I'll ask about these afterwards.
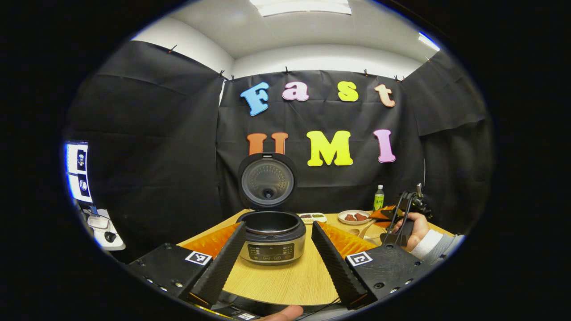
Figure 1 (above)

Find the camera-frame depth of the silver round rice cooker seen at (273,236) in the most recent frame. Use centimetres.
32.3
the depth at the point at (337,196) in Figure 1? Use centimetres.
97.6
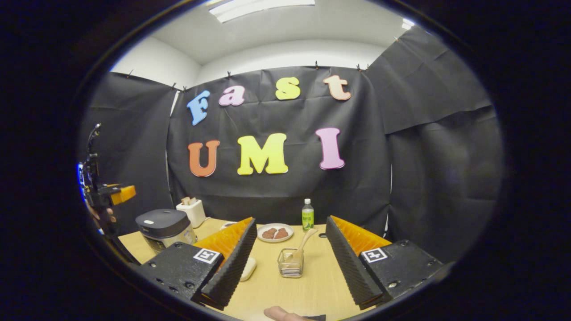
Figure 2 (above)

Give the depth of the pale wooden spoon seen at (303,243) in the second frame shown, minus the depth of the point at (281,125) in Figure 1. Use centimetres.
-67.9
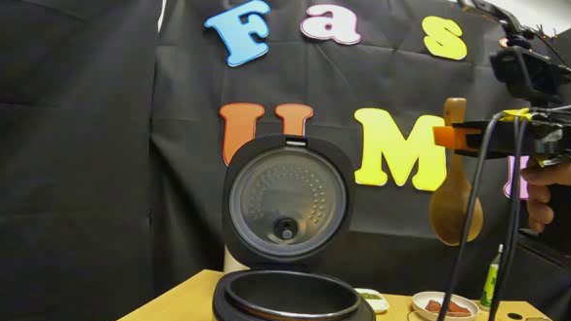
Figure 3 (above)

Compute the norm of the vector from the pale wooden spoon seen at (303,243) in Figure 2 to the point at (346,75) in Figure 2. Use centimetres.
137.2
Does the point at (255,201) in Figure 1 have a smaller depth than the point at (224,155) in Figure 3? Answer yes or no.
yes
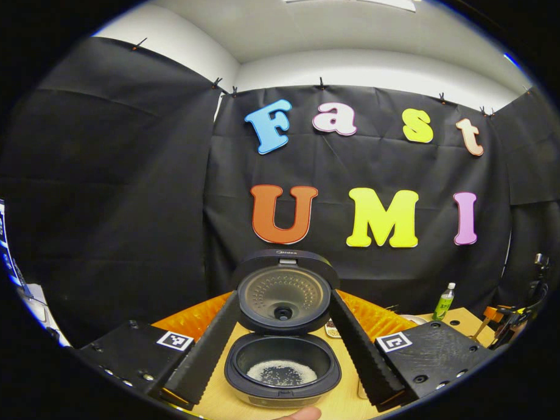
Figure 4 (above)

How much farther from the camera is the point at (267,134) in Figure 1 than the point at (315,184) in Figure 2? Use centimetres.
15.0
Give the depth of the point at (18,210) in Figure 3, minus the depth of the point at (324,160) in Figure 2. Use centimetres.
-35.6
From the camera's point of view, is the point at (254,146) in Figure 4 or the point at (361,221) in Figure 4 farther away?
point at (254,146) in Figure 4
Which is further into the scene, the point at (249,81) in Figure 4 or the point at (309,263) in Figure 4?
point at (249,81) in Figure 4
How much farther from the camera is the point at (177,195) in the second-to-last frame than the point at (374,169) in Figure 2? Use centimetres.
15.1
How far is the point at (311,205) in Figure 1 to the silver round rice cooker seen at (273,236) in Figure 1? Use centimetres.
72.8
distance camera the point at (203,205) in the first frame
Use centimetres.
90.5
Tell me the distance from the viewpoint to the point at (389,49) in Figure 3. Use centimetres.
112.0
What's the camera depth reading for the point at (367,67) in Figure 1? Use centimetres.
101.5
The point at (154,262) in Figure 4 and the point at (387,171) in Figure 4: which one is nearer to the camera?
point at (154,262) in Figure 4
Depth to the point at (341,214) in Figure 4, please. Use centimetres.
85.4
